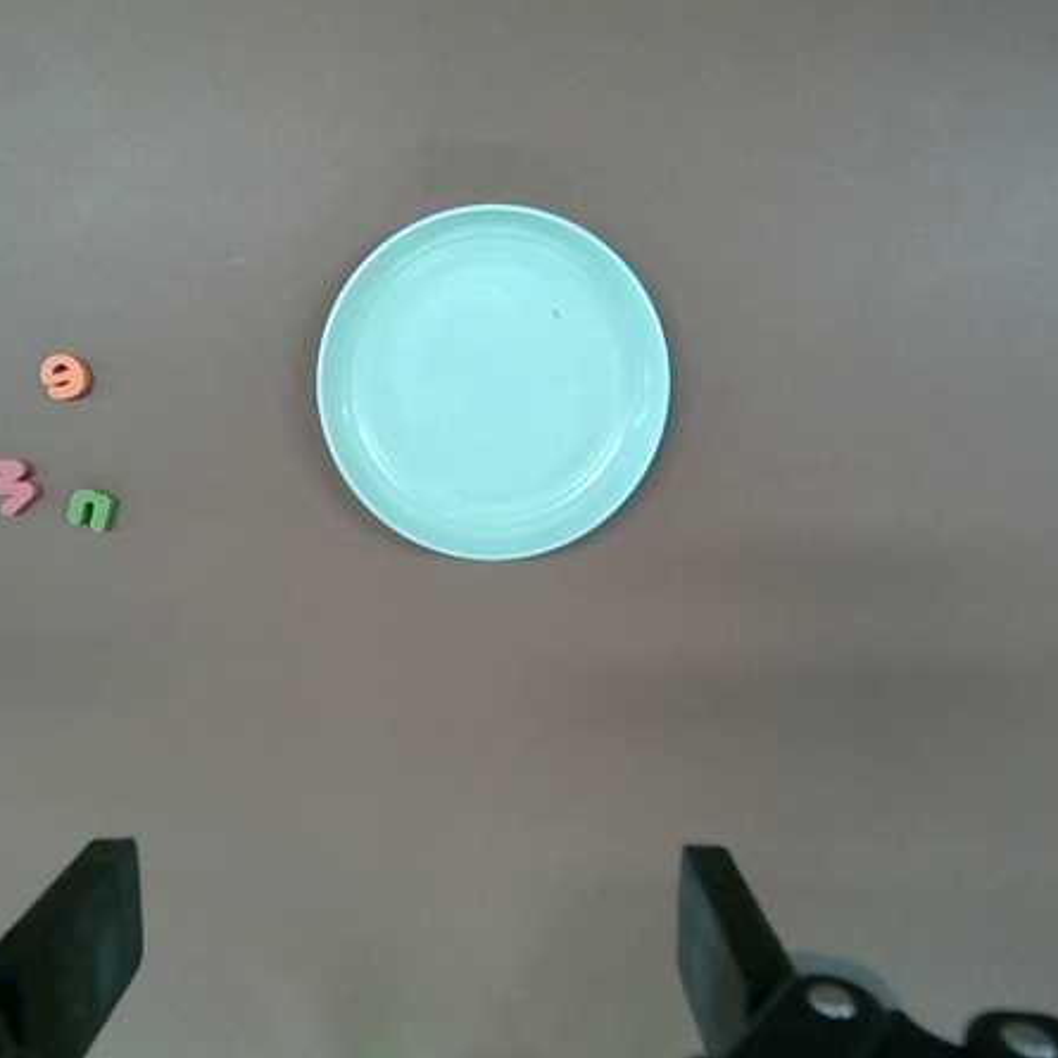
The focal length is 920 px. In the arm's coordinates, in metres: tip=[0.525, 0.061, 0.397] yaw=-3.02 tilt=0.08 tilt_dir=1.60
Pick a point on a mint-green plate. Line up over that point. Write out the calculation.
Mint-green plate: pixel (490, 379)
Where the gripper would land: (459, 500)
Error right in the picture ≈ 0.020 m
Error up in the picture ≈ 0.072 m
Picture right, in the arm's axes = (cos(yaw), sin(yaw)) = (cos(-3.02), sin(-3.02)) = (-0.993, -0.121)
Picture up, in the arm's axes = (-sin(yaw), cos(yaw)) = (0.121, -0.993)
Move = error right × picture right + error up × picture up = 0.020 × (-0.993, -0.121) + 0.072 × (0.121, -0.993) = (-0.011, -0.074) m
New position = tip + move = (0.525, 0.061) + (-0.011, -0.074) = (0.514, -0.013) m
Distance to move = √((-0.011)² + (-0.074)²) = 0.075 m
Lined up before moving (within 0.02 m)? 0.075 ≥ 0.02, so no
